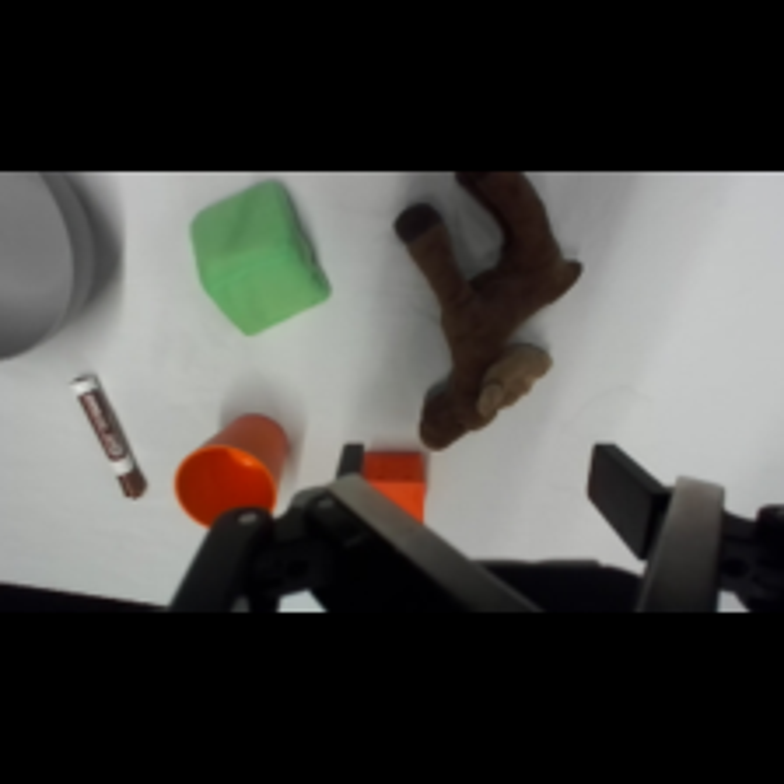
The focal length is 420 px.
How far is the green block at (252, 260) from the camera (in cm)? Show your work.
Actual size ≈ 8.1 cm
Opposite edges: (205, 282), (307, 235)
Apparent size = √((307 - 205)² + (282 - 235)²) = 112 px
Distance from the camera = focal length · actual size / apparent size = 420 · 8.1 / 112 = 30.4 cm
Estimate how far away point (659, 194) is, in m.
0.331
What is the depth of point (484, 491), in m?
0.424
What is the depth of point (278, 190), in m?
0.309
